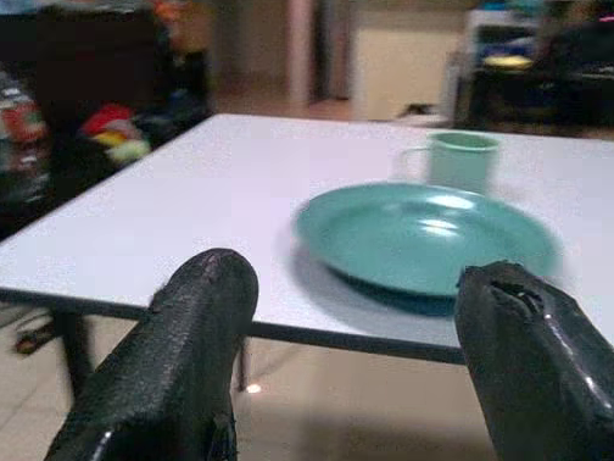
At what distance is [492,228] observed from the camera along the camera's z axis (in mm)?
444

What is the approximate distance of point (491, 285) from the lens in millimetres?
82

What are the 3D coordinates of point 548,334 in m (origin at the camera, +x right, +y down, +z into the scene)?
(0.033, 0.014, 0.068)

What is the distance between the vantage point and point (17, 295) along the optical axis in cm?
38.5

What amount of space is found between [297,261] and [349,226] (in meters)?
0.061

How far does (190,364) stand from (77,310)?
0.354 m

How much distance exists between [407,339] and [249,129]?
579mm

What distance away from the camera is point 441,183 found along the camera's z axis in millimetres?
523

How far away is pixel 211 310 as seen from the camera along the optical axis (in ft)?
0.250

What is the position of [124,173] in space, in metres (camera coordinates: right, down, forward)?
(-0.224, -0.070, 0.616)

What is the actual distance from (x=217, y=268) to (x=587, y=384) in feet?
0.190

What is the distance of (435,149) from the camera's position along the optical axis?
518 mm

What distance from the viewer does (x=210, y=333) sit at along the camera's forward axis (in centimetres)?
7.3

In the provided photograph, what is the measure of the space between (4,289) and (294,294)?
22.5cm

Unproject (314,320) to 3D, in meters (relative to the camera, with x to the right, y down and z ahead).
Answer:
(0.006, 0.063, 0.347)

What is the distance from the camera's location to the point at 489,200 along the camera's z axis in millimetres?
460

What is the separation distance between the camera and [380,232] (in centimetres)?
45.5

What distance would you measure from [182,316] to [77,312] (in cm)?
34.9
